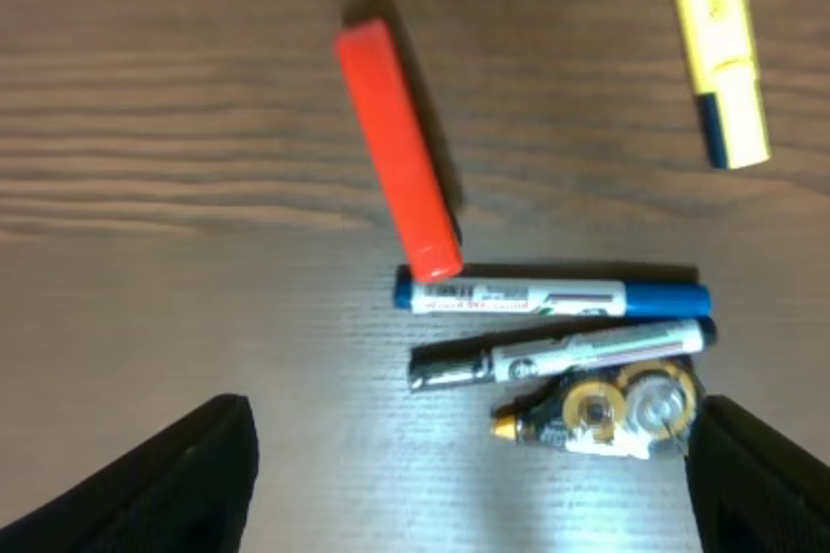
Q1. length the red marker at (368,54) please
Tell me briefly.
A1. Around 10.3 centimetres long.

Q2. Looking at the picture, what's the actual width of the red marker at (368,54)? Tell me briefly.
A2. About 2.1 centimetres across.

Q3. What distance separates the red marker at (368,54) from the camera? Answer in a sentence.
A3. Its depth is about 23.9 centimetres.

